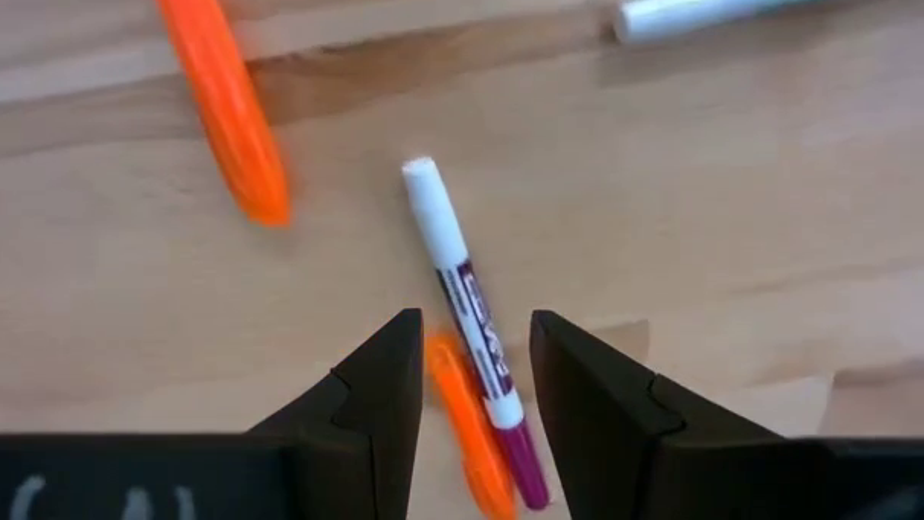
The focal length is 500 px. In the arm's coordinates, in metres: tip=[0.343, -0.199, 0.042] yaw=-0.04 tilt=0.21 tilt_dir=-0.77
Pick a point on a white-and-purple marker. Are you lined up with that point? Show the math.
White-and-purple marker: at (467, 305)
Spot straight below the gripper: (459, 268)
Error right in the picture ≈ 0.002 m
Error up in the picture ≈ -0.013 m
Picture right, in the arm's axes = (cos(yaw), sin(yaw)) = (cos(-0.04), sin(-0.04)) = (0.999, -0.040)
Picture up, in the arm's axes = (-sin(yaw), cos(yaw)) = (0.040, 0.999)
Move = error right × picture right + error up × picture up = 0.002 × (0.999, -0.040) + (-0.013) × (0.040, 0.999) = (0.001, -0.013) m
Goal = tip + move = (0.343, -0.199) + (0.001, -0.013) = (0.344, -0.212) m
Distance to move = √(0.001² + (-0.013)²) = 0.013 m
Lined up (within 0.02 m)? 0.013 < 0.02, so yes
